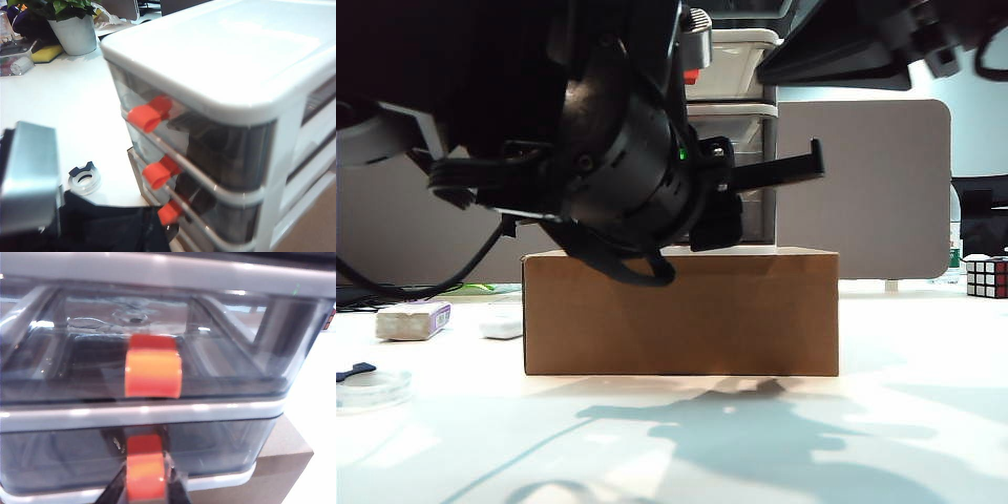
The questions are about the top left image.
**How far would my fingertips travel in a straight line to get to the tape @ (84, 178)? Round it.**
34 centimeters.

